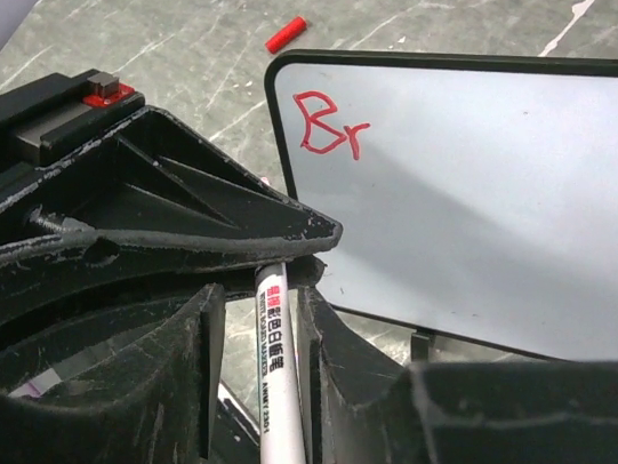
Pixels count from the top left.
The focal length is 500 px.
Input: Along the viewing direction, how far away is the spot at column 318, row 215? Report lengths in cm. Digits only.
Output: 17.8
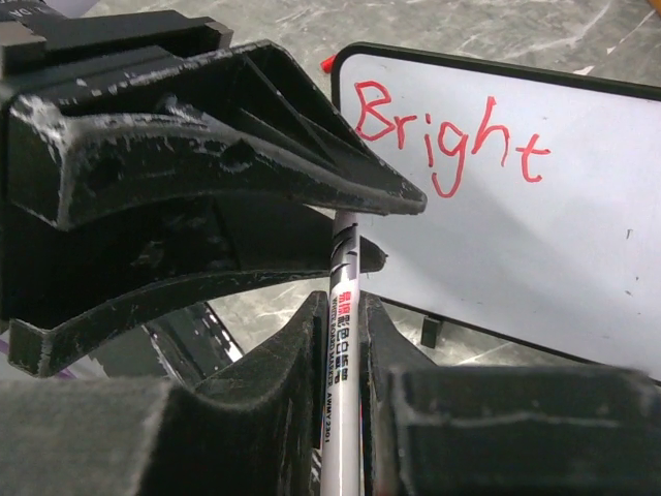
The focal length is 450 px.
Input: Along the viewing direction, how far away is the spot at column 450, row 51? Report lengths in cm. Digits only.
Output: 45.0
